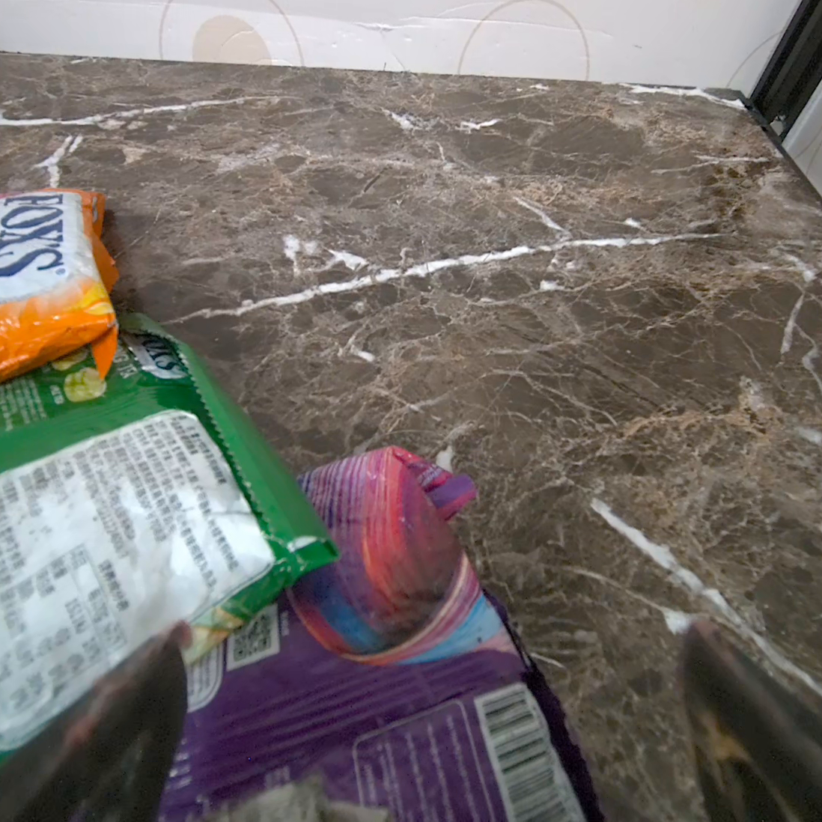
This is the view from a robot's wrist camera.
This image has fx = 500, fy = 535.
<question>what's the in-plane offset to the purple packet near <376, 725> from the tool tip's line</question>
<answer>For a straight-on approach to the purple packet near <376, 725>, shift the end effector 1.1 cm to the left and 2.5 cm down.</answer>
